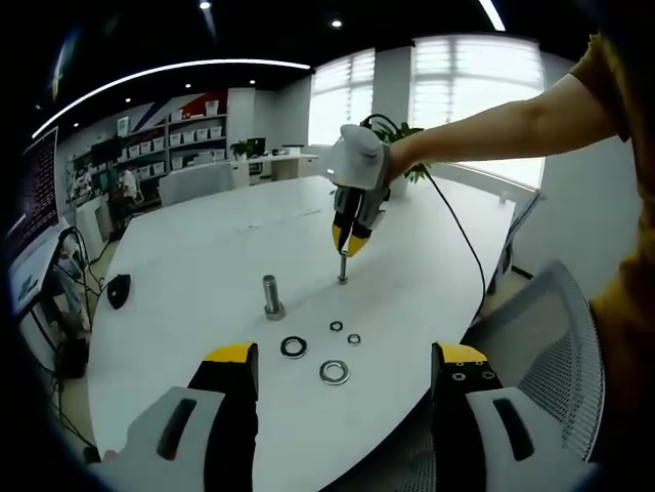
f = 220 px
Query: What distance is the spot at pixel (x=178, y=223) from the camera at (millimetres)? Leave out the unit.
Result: 623
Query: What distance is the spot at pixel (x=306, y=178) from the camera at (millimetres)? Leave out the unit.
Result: 1340
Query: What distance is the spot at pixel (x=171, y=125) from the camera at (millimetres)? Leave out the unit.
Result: 3354
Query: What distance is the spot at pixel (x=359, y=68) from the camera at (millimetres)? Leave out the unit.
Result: 2824
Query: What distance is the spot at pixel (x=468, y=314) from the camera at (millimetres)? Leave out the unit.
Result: 320
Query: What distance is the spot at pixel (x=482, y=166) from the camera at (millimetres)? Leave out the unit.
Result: 1948
